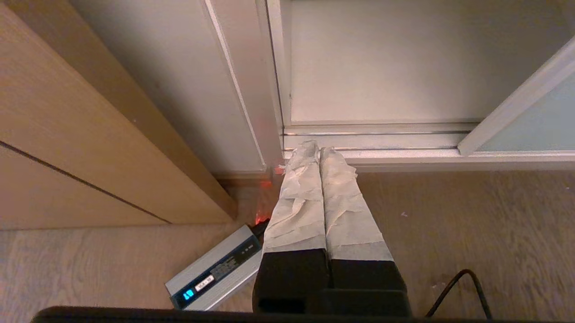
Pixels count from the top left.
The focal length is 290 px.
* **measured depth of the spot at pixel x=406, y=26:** 0.79 meters
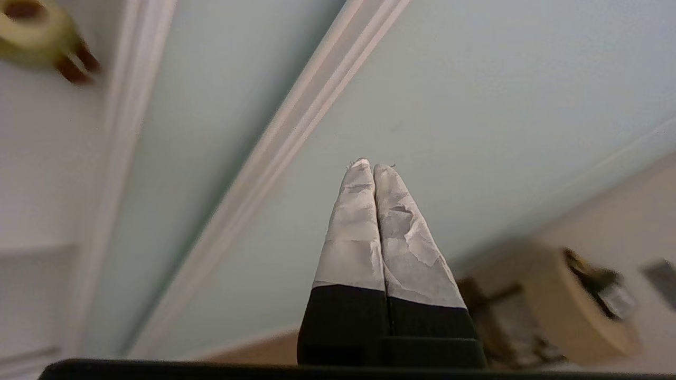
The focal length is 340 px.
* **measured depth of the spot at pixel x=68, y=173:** 0.50 meters
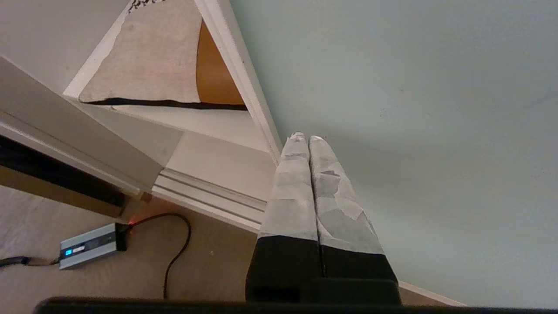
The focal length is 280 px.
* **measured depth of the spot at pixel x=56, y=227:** 1.04 meters
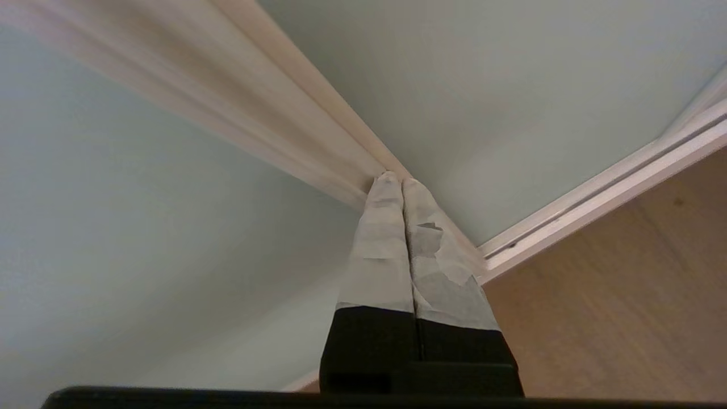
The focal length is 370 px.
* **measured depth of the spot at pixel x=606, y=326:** 0.69 meters
